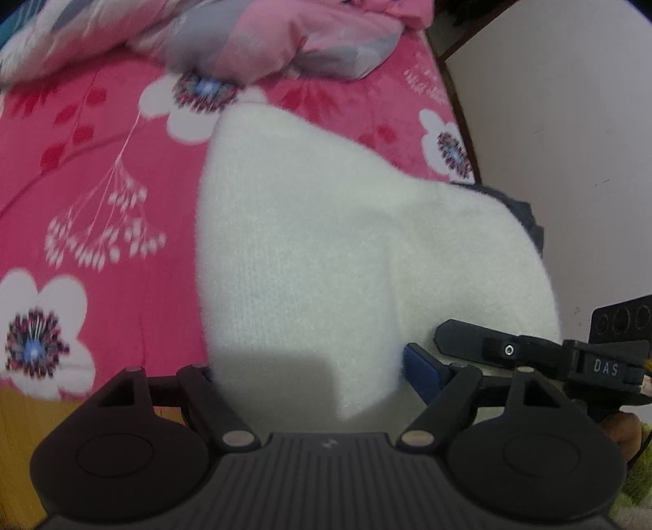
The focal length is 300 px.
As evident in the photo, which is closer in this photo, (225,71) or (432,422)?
(432,422)

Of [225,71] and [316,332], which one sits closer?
[316,332]

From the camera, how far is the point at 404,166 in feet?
1.87

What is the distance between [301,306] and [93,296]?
371 millimetres

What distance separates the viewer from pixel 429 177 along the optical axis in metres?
0.59

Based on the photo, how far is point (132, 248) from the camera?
353mm

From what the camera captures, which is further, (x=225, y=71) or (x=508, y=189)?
(x=508, y=189)

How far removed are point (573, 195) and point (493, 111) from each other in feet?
1.93

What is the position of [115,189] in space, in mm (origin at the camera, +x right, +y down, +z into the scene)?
(-314, -135, 355)

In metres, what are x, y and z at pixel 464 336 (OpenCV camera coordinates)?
(0.073, 0.030, 0.152)

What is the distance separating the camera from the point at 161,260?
36.9cm

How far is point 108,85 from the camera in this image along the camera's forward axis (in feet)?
1.17

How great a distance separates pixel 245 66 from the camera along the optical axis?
41.1 centimetres

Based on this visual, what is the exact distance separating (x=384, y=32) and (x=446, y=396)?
800 mm

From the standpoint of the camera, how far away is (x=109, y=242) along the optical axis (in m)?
0.34

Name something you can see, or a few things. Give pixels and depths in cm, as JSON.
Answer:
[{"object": "bunched pink quilt", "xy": [265, 36], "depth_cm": 36.9}, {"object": "pink floral bedsheet", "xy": [102, 183], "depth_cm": 34.7}]

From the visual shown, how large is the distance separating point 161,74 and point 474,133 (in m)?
1.41

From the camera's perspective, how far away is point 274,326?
11.0 cm
